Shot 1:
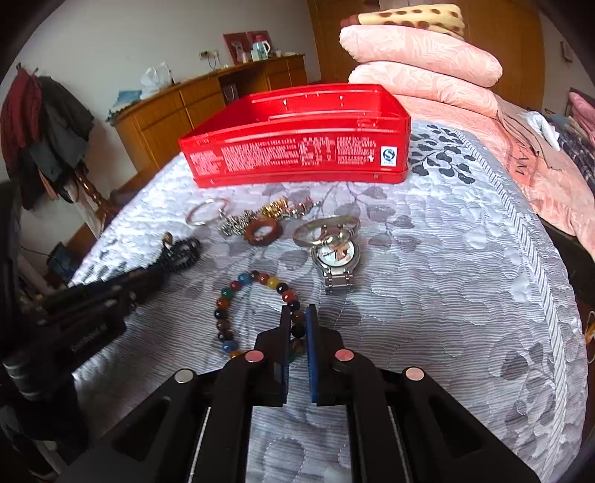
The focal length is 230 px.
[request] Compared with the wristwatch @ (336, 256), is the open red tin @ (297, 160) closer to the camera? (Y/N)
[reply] N
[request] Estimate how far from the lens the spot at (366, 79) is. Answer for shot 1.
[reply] About 690 mm
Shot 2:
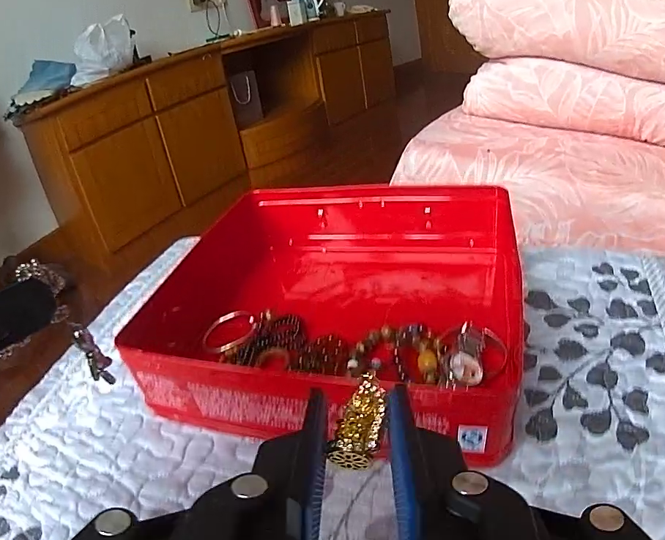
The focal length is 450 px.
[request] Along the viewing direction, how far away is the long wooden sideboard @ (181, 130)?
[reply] About 1675 mm
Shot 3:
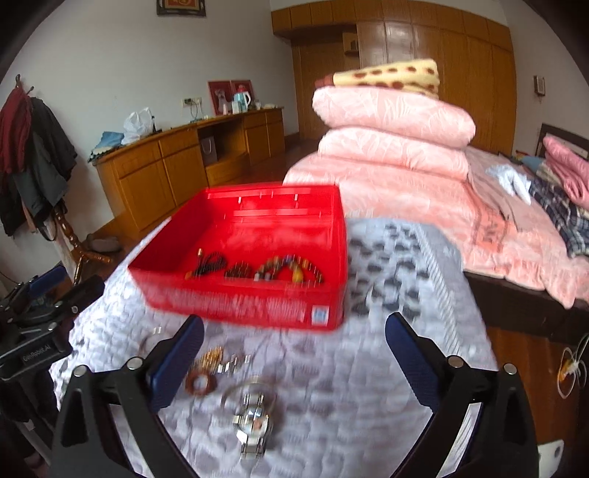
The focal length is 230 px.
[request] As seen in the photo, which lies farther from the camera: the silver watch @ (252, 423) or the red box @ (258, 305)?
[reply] The red box
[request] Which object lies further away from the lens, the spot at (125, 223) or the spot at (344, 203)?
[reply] The spot at (125, 223)
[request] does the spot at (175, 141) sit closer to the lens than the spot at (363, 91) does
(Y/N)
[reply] N
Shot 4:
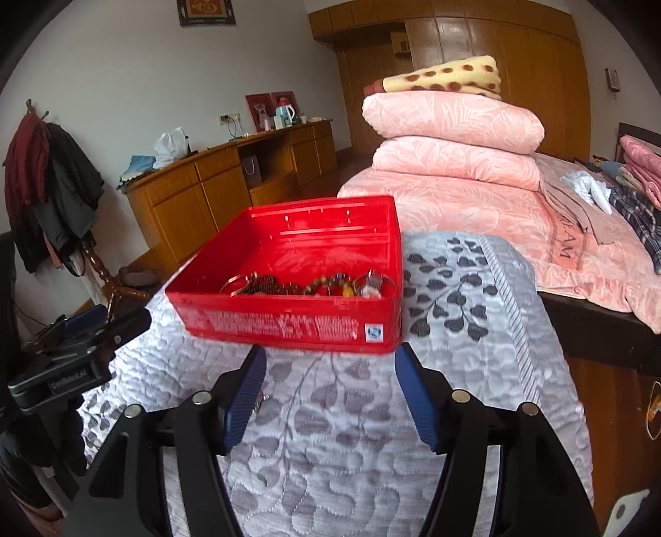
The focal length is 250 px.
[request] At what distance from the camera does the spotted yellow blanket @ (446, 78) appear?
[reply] About 591 mm
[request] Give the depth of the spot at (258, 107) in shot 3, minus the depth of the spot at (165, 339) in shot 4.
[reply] 1935 mm
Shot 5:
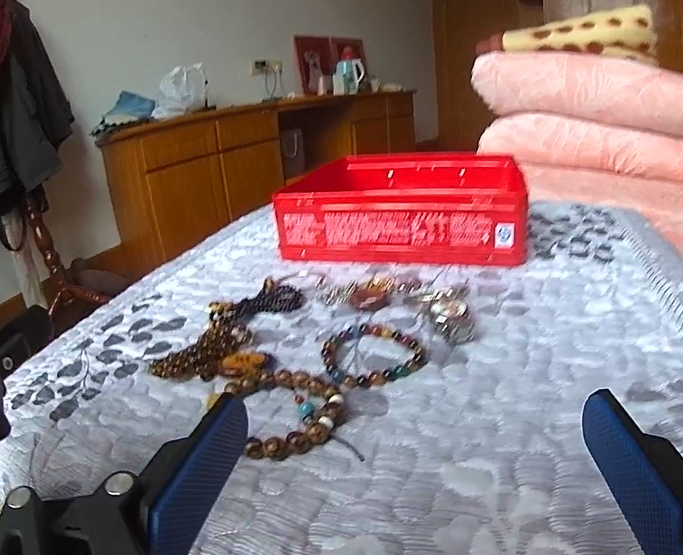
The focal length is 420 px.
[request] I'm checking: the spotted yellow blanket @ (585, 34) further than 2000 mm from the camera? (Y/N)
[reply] N
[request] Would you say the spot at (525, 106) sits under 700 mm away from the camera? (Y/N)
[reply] N
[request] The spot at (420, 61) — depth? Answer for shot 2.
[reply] About 3877 mm
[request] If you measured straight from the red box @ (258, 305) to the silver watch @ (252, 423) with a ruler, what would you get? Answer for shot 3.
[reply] About 106 mm
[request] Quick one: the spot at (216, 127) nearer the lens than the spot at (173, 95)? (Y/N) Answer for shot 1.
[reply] Y
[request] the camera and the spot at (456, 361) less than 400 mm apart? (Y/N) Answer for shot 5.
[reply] Y
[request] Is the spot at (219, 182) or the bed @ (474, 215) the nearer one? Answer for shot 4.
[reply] The bed @ (474, 215)
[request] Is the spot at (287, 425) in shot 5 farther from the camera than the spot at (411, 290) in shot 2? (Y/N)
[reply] N
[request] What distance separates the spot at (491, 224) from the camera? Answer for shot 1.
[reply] About 151 mm
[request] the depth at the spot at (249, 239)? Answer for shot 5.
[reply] About 507 mm
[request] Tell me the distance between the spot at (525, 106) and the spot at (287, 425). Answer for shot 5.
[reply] About 1055 mm
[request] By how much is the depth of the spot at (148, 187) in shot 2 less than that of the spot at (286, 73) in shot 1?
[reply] 339 mm
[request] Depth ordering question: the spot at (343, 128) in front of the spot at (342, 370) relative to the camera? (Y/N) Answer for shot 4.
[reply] N
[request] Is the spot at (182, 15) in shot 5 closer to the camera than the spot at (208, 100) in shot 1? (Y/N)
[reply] N
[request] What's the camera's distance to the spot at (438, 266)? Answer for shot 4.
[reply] About 308 mm
